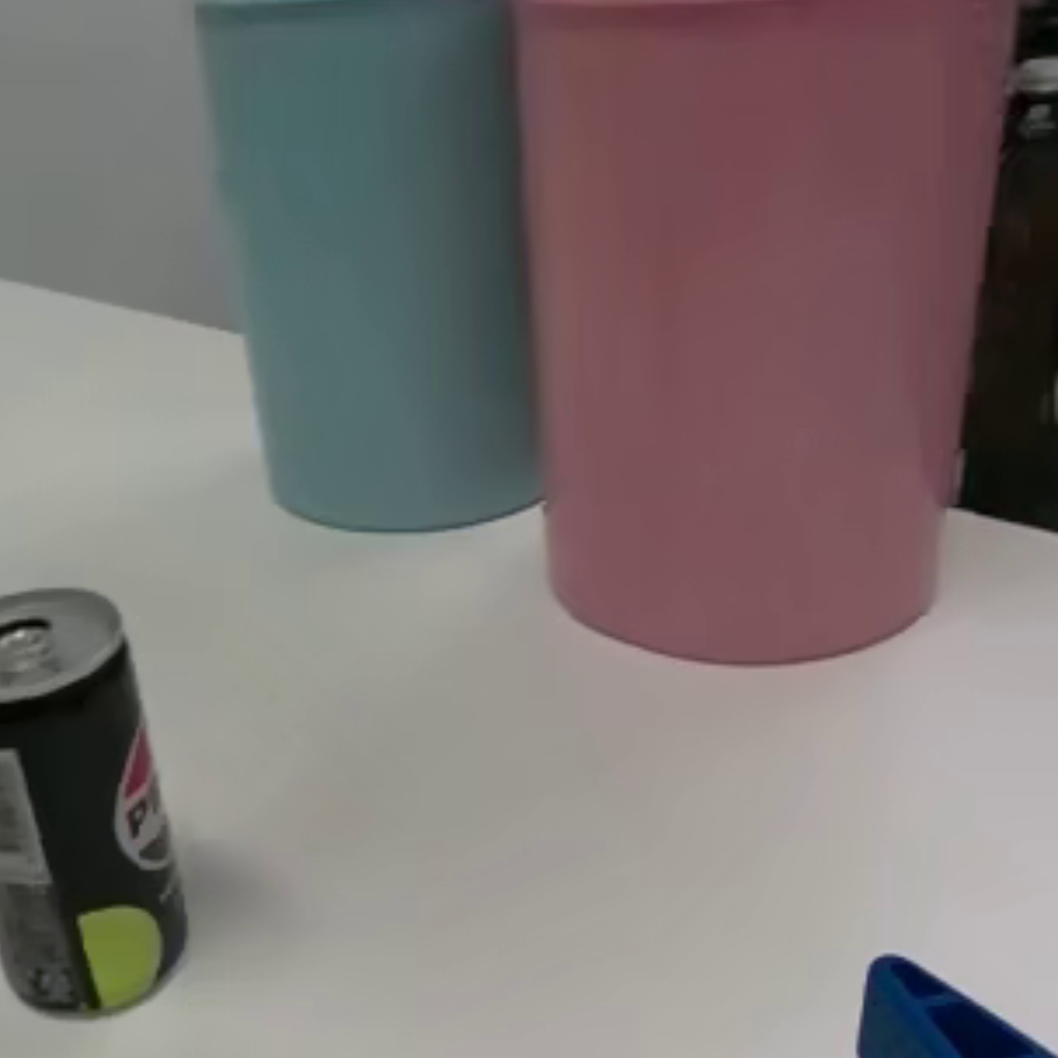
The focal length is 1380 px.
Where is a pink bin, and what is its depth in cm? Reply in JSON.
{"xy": [760, 241], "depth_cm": 40.6}
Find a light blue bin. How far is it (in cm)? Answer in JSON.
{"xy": [363, 154], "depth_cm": 52.1}
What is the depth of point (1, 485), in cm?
69.9
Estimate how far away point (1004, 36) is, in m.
0.40
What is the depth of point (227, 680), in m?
0.51
